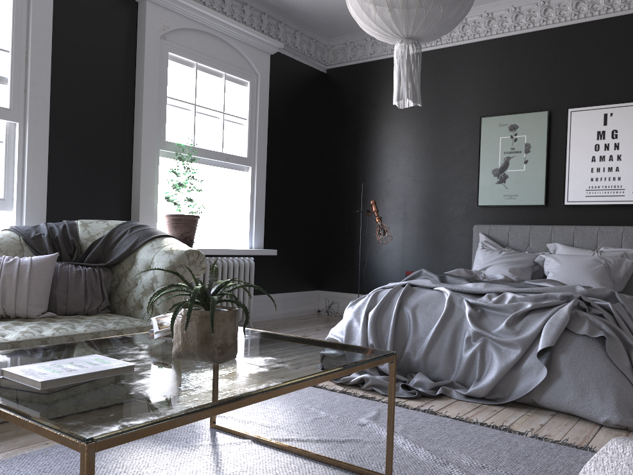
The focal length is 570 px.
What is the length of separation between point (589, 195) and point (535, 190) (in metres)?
0.56

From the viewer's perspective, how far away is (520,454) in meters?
2.81

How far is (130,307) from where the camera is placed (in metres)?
4.13

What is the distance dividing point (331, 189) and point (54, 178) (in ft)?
13.2

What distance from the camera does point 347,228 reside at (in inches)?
314

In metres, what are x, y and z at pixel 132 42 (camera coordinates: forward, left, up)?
(5.60, 1.80, 1.91)

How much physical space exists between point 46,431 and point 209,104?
5375 millimetres

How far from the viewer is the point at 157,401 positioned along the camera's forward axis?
1556 mm

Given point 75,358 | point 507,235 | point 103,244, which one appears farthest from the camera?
point 507,235

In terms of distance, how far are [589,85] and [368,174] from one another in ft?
9.41

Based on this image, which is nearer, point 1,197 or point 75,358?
point 75,358

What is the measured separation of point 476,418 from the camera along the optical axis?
10.9 feet

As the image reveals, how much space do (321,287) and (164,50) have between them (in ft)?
12.8

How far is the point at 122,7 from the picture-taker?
5.51 meters

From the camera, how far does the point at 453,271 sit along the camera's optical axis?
536 centimetres

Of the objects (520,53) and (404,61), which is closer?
(404,61)

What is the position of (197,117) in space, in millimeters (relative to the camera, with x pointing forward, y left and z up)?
(6188, 1290, 1297)

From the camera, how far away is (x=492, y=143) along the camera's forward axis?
6753 mm

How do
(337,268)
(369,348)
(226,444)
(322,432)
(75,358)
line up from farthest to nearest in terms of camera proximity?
(337,268), (322,432), (226,444), (369,348), (75,358)

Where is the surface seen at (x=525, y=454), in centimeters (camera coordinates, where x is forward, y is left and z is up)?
(280, -103, -107)

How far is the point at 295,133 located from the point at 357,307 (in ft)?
12.2

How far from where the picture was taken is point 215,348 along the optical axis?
203 cm

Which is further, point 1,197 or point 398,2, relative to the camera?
point 1,197
